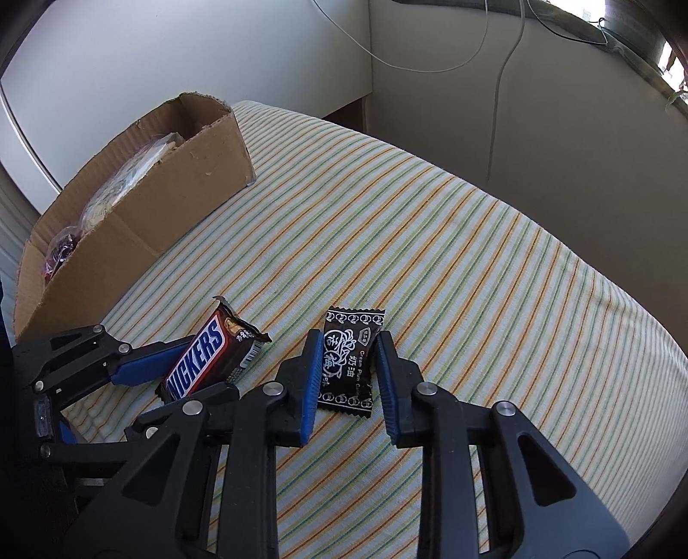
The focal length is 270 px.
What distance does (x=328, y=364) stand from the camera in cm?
11.2

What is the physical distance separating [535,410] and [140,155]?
337 mm

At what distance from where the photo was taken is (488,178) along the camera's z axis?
1.550 feet

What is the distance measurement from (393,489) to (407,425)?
0.197ft

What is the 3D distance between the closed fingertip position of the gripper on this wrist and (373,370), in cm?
2.1

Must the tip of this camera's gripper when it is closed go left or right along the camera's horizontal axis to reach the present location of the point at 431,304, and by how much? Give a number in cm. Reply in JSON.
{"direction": "right", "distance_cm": 4.3}

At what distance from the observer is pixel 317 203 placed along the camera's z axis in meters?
0.172

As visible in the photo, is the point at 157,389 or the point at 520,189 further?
the point at 520,189

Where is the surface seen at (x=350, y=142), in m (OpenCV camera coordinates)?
(0.004, -0.108, 0.204)

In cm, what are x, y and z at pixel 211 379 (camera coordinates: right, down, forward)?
(-6.2, 5.0, 10.4)

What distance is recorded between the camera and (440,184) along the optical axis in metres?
0.172

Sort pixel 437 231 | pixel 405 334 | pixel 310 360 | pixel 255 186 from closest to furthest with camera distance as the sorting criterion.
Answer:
pixel 310 360
pixel 405 334
pixel 437 231
pixel 255 186

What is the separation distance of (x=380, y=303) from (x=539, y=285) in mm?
100

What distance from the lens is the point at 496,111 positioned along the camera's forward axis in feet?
1.166

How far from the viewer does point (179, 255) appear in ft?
0.529

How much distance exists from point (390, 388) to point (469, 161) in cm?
54.0

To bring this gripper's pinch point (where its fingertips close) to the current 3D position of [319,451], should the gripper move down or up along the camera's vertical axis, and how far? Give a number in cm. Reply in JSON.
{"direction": "down", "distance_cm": 4.6}

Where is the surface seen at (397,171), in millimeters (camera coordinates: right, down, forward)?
(38, -73, 181)

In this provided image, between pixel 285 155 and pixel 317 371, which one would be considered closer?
pixel 317 371

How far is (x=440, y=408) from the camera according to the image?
0.214ft

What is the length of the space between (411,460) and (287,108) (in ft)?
1.647

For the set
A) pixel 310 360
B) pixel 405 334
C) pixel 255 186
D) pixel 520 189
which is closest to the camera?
pixel 310 360

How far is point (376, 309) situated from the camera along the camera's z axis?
0.133m

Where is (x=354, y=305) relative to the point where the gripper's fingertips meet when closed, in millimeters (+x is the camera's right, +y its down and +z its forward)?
(3, -19, 6)

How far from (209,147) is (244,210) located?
0.053 meters

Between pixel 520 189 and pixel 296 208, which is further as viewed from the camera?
pixel 520 189

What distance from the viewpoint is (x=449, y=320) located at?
126 millimetres
